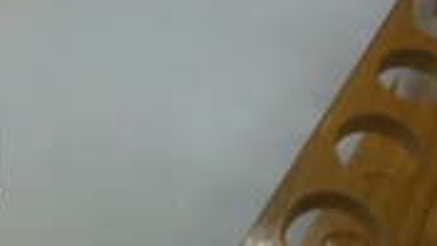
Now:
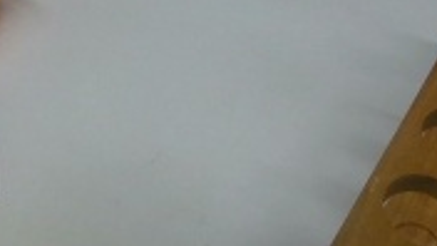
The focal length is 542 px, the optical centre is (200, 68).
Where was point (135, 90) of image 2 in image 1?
[102, 54]
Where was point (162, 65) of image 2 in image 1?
[130, 29]
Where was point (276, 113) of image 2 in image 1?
[244, 72]
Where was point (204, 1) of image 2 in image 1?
out of view
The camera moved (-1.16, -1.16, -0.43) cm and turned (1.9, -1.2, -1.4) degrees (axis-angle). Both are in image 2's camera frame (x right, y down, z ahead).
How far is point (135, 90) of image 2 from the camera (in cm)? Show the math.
Match in image 1: (102, 54)
Lens distortion: small
With the camera's turn undone = (102, 54) rotated by (-1.9, 1.2, 1.4) degrees = (114, 70)
Disparity in x = 114 - 135 = -21 px
Pixels from centre = 114 - 200 = -86 px
Depth = (focal length * move right - pixels from centre * move ahead) / disparity = (542 * (-1.16) - (-86) * (-0.43)) / (-21) = (-628.72 - 36.98) / (-21) = -665.7 / (-21) = 31.7 cm
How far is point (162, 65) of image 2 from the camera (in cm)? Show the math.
Match in image 1: (130, 29)
Lens distortion: small
With the camera's turn undone = (130, 29) rotated by (-1.9, 1.2, 1.4) degrees = (142, 46)
Disparity in x = 142 - 162 = -20 px
Pixels from centre = 142 - 200 = -58 px
Depth = (focal length * move right - pixels from centre * move ahead) / disparity = (542 * (-1.16) - (-58) * (-0.43)) / (-20) = (-628.72 - 24.94) / (-20) = -653.66 / (-20) = 32.7 cm
